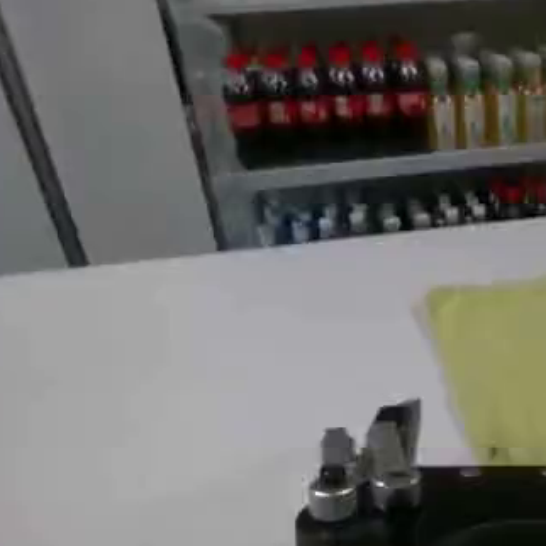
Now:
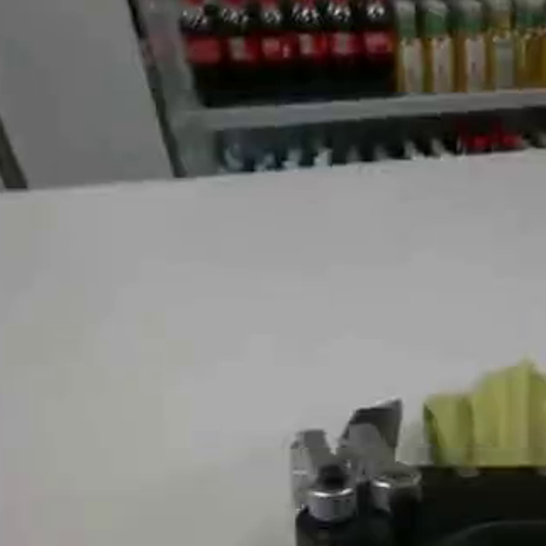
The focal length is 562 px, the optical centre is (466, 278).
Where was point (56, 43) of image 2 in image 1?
[112, 110]
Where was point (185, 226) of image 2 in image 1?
[218, 306]
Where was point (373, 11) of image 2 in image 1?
[407, 71]
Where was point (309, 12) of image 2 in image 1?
[345, 75]
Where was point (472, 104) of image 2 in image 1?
[505, 157]
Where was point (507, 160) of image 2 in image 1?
[541, 226]
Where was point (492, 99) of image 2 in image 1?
[525, 152]
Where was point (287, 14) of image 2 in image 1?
[324, 77]
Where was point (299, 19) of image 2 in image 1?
[335, 82]
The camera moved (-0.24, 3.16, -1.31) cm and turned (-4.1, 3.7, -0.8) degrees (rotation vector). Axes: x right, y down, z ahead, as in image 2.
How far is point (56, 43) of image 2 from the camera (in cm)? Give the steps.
In image 1: (112, 110)
Lens distortion: small
With the camera's turn undone = (112, 110) rotated by (4.1, -3.7, 0.8) degrees = (52, 51)
Parallax in y = 51 - 43 = 8 px, too small to triangulate
Depth by eye ≈ 157.7 cm
